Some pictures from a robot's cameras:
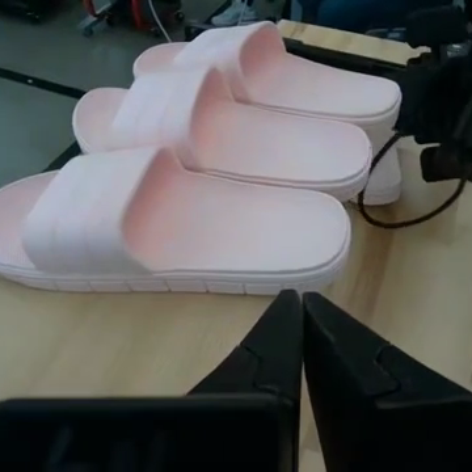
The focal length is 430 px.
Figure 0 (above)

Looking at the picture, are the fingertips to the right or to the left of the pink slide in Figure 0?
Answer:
right
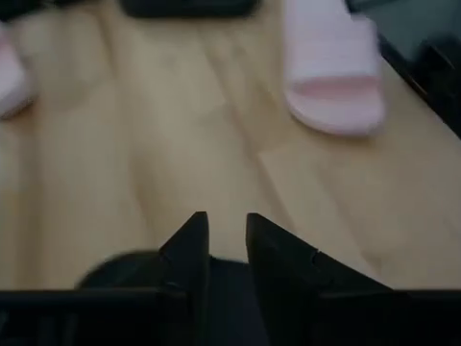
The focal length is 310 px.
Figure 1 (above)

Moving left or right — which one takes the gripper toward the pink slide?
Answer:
right
